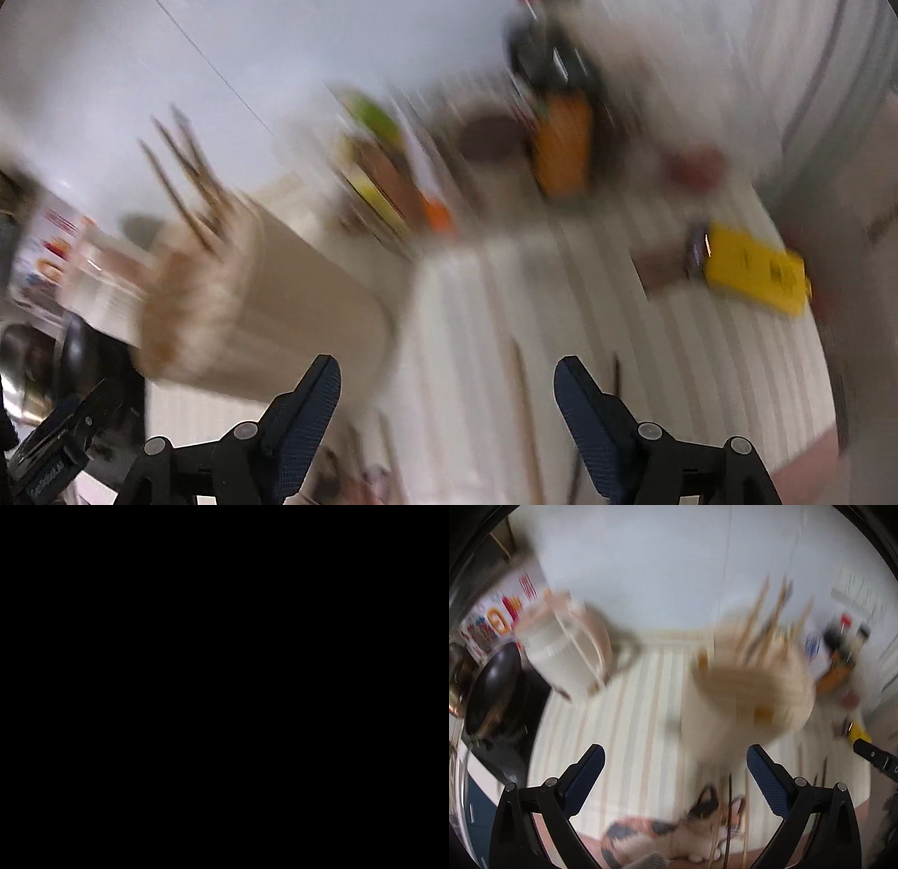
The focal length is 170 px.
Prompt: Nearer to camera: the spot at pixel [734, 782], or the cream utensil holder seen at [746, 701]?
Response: The cream utensil holder seen at [746, 701].

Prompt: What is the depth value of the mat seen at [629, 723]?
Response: Approximately 32.1 centimeters.

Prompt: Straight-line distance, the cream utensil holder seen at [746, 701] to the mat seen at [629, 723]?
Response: Approximately 24.7 centimeters.

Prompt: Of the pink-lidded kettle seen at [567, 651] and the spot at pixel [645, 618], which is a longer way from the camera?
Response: The spot at pixel [645, 618].

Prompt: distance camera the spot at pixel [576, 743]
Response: Approximately 30.0 centimeters.

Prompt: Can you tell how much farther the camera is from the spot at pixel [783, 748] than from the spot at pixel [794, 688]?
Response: Approximately 14.9 centimeters.

